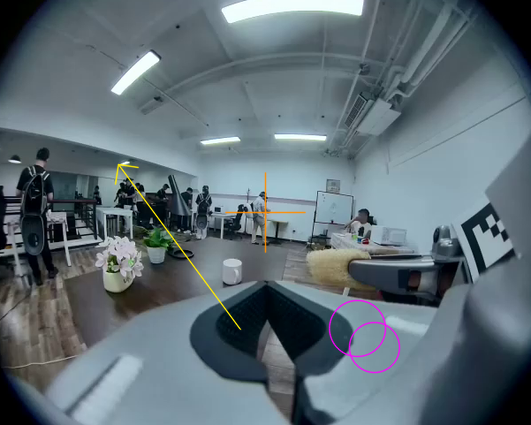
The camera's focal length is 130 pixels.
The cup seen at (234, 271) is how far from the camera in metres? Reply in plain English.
The depth of the cup seen at (234, 271) is 0.52 m.

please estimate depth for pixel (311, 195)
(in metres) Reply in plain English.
The distance between the lens and pixel (311, 195) is 4.12 m.

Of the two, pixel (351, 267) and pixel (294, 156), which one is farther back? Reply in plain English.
Comparing pixel (294, 156) and pixel (351, 267), the more distant object is pixel (294, 156).

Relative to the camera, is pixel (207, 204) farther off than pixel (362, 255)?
Yes.

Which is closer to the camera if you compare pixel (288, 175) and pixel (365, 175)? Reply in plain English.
Of pixel (288, 175) and pixel (365, 175), the camera is closer to pixel (365, 175).

